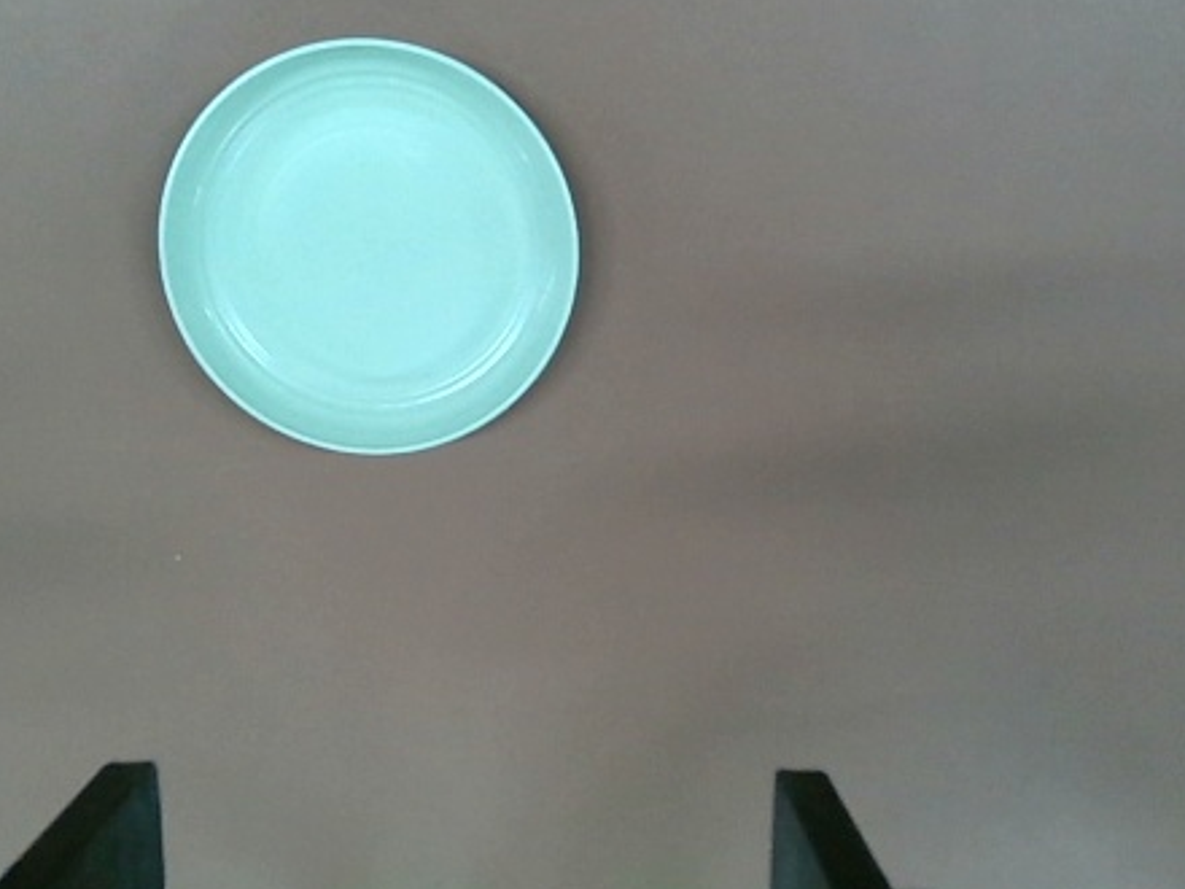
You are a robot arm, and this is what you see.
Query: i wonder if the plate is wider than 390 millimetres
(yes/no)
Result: no
